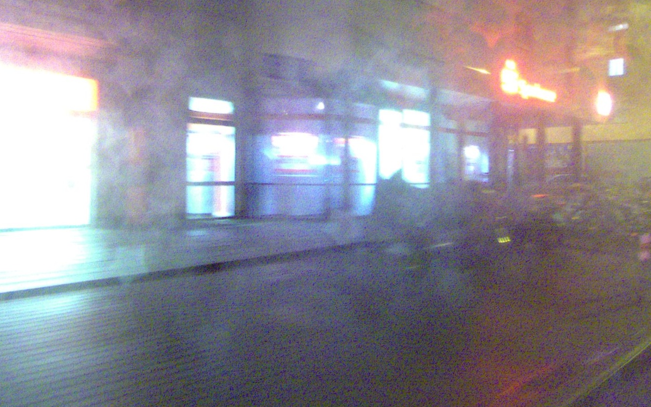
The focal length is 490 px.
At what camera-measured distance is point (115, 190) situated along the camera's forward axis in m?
9.92

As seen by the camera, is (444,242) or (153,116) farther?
(153,116)

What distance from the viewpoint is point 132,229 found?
9.42 meters

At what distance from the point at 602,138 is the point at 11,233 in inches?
1337

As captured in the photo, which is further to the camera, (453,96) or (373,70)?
(453,96)

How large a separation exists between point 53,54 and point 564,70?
15.6 metres

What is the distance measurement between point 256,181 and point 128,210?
3247 mm

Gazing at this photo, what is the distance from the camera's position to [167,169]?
422 inches

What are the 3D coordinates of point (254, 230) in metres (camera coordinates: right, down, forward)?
(-1.42, 0.52, 9.66)

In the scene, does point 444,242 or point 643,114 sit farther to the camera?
point 643,114

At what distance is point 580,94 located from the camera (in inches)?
717

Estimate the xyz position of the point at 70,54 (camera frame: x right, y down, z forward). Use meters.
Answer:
(-4.99, -2.80, 9.09)

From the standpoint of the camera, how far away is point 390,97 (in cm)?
1343

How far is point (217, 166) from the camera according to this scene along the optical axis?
482 inches

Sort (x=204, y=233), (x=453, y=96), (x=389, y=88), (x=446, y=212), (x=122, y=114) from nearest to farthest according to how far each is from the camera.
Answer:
(x=446, y=212), (x=204, y=233), (x=122, y=114), (x=389, y=88), (x=453, y=96)

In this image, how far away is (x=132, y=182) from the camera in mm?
9874

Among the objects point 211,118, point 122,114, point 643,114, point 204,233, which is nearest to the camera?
point 204,233

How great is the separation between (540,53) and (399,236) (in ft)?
36.2

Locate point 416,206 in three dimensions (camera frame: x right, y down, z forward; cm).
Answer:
(132, 4, 739)

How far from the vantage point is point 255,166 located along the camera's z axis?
12388 millimetres

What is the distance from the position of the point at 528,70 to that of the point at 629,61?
70.2 feet

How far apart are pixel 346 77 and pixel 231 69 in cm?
347

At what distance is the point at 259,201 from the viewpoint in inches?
475
